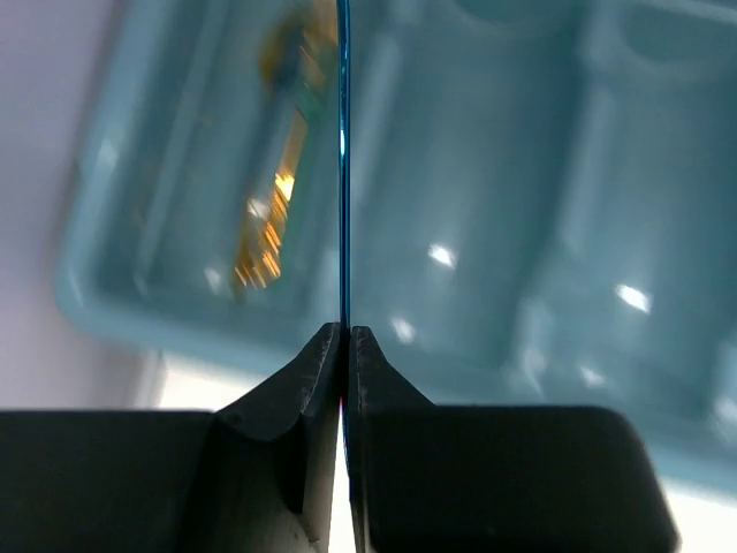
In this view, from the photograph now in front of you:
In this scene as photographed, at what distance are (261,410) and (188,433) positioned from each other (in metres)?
0.043

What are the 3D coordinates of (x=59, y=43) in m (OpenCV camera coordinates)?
(-0.149, -0.118, 0.218)

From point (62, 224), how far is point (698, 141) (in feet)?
1.290

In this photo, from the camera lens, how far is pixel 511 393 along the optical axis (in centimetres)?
25.4

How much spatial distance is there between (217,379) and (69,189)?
5.91 inches

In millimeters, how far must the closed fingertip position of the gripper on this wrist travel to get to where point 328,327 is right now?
16

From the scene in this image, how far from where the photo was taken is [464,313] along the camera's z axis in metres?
0.275

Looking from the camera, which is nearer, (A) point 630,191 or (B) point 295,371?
(B) point 295,371

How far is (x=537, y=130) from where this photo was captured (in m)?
0.287

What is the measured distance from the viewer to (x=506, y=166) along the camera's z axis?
28.7 centimetres

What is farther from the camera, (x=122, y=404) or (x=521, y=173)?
(x=122, y=404)

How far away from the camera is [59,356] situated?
264 millimetres

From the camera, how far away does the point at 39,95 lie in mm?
213

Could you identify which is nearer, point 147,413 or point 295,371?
point 147,413

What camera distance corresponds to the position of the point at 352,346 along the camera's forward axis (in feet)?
0.389

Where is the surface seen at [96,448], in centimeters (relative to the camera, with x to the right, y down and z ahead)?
(-1.9, 1.2, 3.2)

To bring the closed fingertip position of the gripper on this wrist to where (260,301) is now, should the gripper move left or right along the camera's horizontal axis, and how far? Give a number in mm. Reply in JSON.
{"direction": "left", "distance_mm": 57}

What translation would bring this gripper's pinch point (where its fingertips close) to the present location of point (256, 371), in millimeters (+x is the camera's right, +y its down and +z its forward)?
(-48, 27, 75)

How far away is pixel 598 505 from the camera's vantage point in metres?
0.029

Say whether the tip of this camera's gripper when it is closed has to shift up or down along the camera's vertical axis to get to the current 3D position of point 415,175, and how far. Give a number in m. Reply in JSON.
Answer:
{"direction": "up", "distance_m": 0.086}

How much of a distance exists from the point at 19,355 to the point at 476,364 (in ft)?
0.819

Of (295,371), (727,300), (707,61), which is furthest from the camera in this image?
(707,61)

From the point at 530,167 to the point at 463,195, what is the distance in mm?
46

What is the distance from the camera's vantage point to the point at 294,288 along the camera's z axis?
0.271m

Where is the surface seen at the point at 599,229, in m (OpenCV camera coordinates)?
(0.152, -0.035, 0.288)

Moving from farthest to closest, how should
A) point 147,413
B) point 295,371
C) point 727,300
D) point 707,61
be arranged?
1. point 707,61
2. point 727,300
3. point 295,371
4. point 147,413

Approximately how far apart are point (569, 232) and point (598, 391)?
3.97 inches
